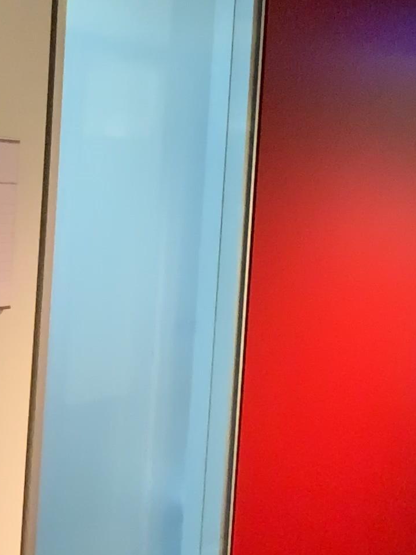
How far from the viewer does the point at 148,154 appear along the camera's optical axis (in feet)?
5.06

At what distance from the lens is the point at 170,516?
1686mm

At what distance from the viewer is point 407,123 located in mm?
2047

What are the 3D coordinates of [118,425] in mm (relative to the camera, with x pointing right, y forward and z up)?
(-144, 1538, -240)

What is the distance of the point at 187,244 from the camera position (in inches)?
64.1

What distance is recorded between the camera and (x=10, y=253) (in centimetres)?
118

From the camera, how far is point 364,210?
1926 mm

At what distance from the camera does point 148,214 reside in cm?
156

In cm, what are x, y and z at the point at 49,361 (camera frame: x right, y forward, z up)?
(-23, 139, -12)

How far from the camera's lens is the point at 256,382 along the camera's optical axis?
1696 mm

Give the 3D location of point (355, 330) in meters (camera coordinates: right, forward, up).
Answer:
(0.31, 1.95, -0.11)

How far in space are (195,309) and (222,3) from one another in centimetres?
54

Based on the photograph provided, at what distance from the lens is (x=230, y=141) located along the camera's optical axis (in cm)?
159
